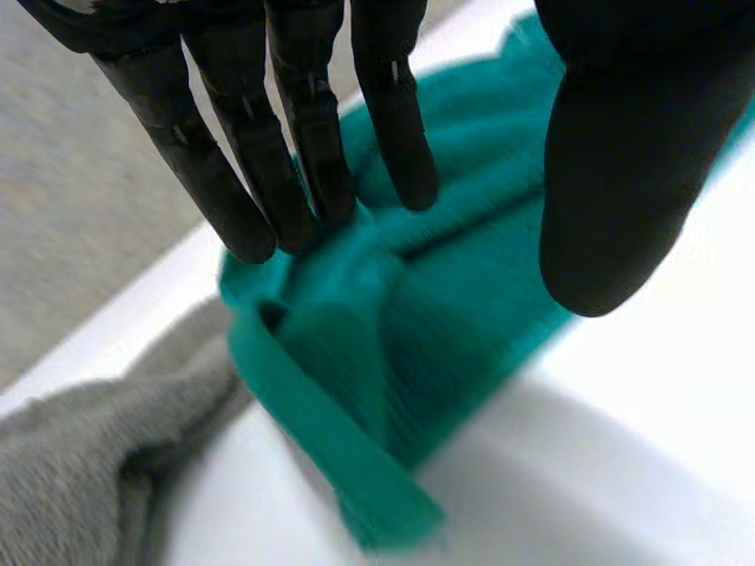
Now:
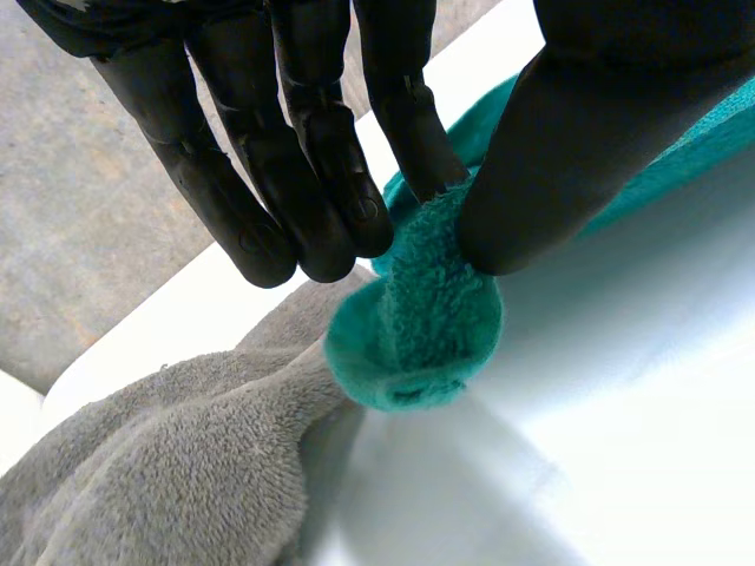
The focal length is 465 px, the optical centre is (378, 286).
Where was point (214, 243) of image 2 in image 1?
[140, 276]
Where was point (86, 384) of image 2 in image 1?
out of view
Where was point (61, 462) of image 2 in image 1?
out of view
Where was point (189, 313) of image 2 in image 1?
[102, 347]
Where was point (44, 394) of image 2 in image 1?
out of view
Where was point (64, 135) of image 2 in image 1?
out of view
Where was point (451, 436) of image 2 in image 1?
[288, 459]
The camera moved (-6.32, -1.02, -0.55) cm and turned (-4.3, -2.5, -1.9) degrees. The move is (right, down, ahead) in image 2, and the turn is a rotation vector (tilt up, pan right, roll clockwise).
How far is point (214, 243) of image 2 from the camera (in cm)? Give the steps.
Same point in image 1: (140, 276)
Lens distortion: small
Without the rotation = (140, 276) rotated by (4.3, 2.5, 1.9) degrees = (165, 234)
Disparity in x = 165 - 214 = -49 px
Pixels from centre = 165 - 378 = -213 px
Depth = (focal length * move right - pixels from centre * move ahead) / disparity = (465 * (-6.32) - (-213) * (-0.55)) / (-49) = (-2938.8 - 117.15) / (-49) = -3055.95 / (-49) = 62.4 cm
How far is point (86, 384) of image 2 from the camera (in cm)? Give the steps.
Same point in image 1: out of view, so can't triangulate
Estimated depth: about 51.1 cm
